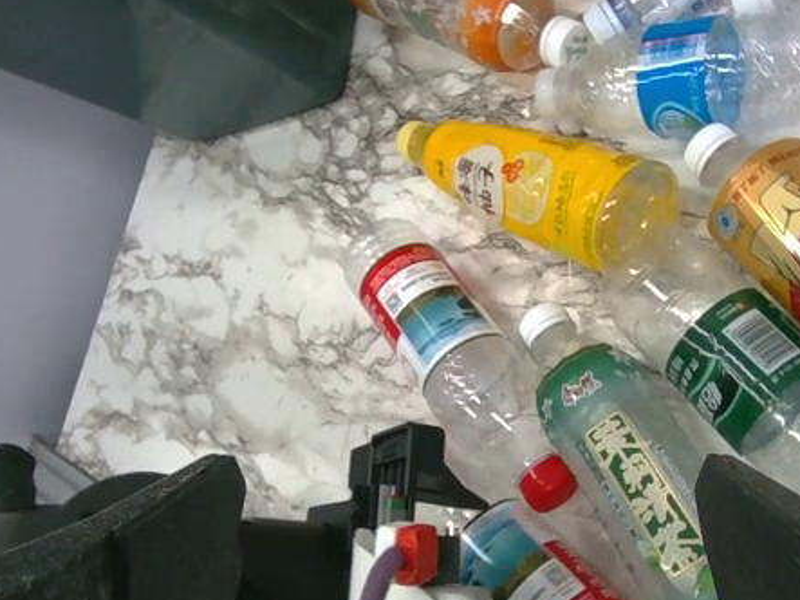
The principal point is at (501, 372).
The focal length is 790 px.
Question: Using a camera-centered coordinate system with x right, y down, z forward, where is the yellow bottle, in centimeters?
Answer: 4.1, -9.5, 42.1

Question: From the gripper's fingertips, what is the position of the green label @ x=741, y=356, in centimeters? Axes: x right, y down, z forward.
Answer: 11.9, -2.6, 21.5

